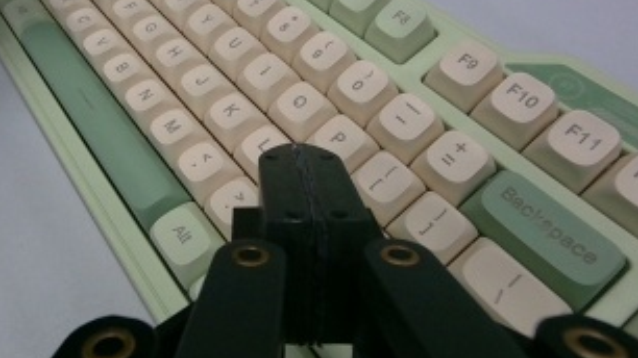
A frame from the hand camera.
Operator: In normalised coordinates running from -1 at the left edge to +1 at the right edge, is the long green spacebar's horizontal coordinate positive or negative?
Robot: negative
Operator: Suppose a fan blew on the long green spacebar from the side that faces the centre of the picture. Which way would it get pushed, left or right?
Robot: left
